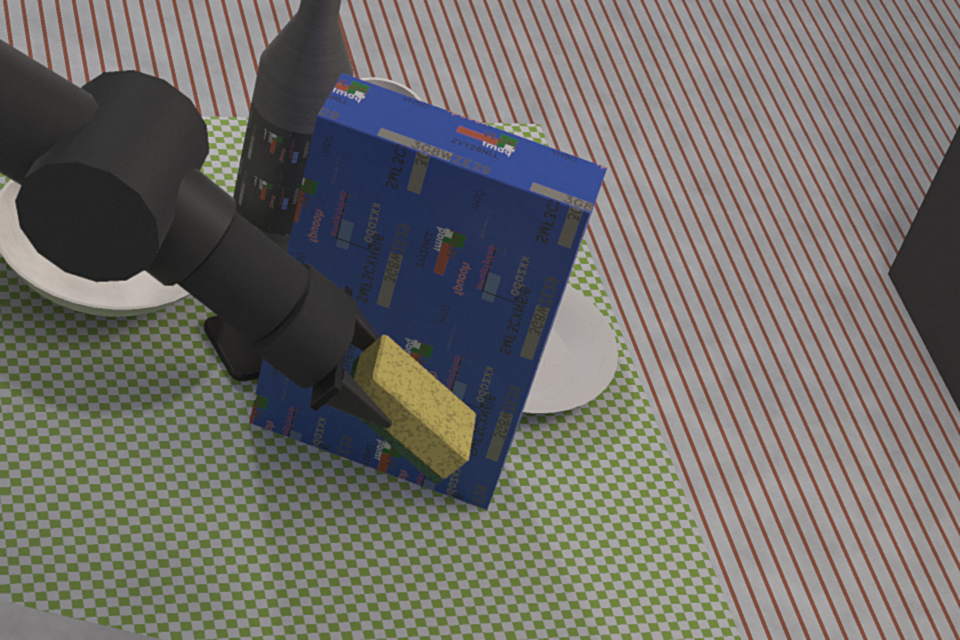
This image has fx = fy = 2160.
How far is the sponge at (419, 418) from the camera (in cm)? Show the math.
Real size: about 10.4 cm
Edges: (353, 360), (467, 460)
Size in pixels = sqrt((467 - 353)^2 + (460 - 360)^2) = 152 px
Depth = focal length * real size / size in pixels = 2160 * 10.4 / 152 = 147.8 cm
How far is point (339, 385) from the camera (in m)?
1.381
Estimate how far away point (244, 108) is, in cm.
309.5
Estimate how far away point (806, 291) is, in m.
3.084
